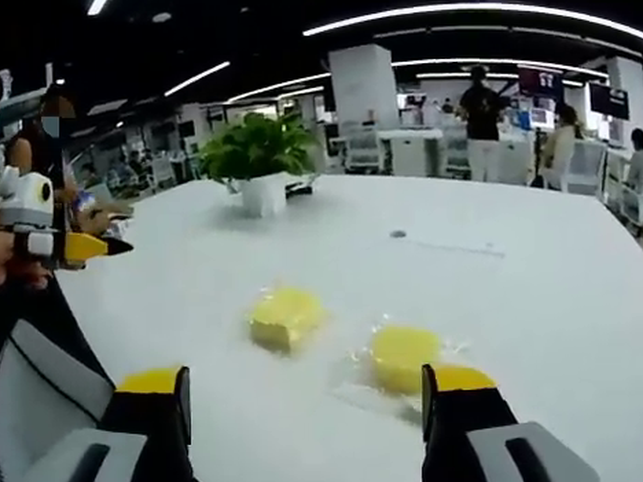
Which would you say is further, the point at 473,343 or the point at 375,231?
the point at 375,231

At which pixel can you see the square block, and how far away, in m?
[287, 315], 0.375 m

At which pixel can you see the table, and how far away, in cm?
(553, 289), 38.0 cm

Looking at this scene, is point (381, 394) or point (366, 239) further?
point (366, 239)

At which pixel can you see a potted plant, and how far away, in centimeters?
(257, 154), 78.4 centimeters

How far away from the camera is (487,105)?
2242 millimetres

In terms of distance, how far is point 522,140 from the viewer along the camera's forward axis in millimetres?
2418

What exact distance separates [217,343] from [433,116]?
19.142 feet

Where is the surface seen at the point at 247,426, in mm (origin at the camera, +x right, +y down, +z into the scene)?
(-76, 200, 258)

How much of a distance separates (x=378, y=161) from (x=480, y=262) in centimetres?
300.1

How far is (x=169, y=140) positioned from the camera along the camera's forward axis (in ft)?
17.35

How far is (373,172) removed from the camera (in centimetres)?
340.0

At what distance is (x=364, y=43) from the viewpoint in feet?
14.83

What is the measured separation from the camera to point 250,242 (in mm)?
729

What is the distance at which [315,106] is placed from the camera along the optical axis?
541.2 cm

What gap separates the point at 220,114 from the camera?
5.47 m

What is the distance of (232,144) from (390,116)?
16.317 feet

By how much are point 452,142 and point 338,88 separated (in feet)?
10.19

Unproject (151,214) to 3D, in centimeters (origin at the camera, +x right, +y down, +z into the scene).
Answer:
(-80.7, -12.6, 121.3)

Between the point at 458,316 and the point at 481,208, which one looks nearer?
the point at 458,316

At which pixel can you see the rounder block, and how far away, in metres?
[405, 357], 0.283 metres
